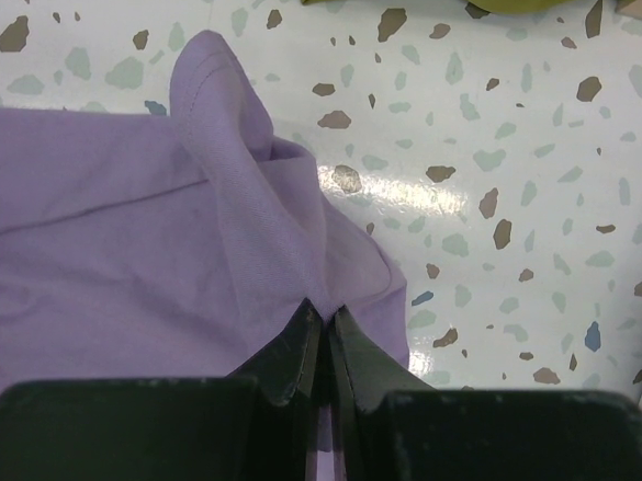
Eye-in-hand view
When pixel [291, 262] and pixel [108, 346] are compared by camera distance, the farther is pixel [108, 346].
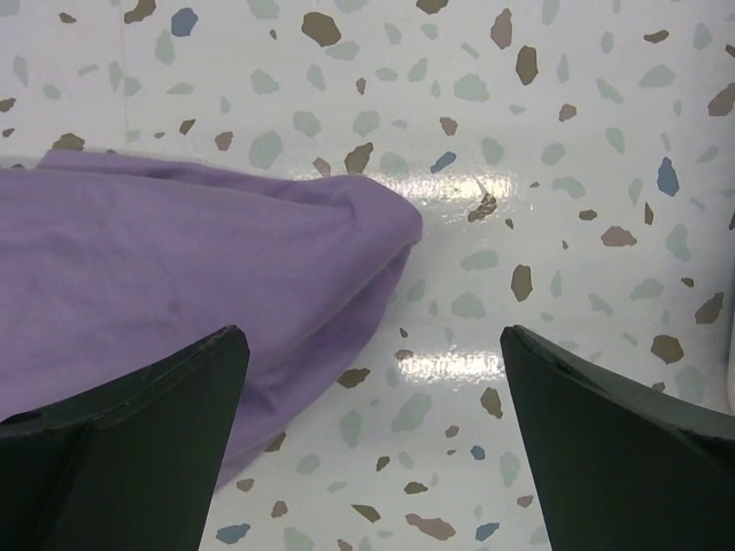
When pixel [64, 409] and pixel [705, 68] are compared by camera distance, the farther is pixel [705, 68].
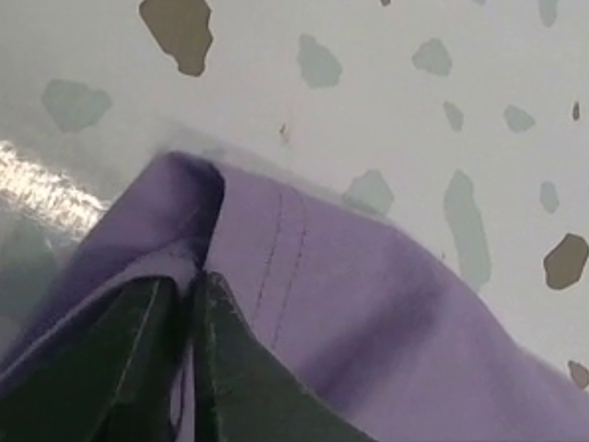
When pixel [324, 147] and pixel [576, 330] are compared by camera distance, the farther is pixel [576, 330].
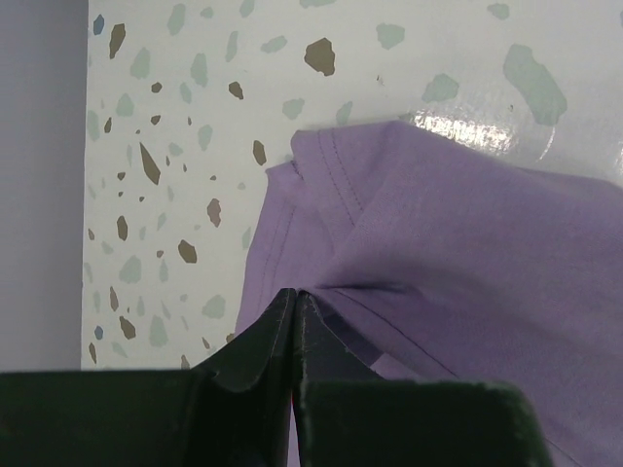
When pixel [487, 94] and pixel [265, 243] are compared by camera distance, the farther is pixel [265, 243].
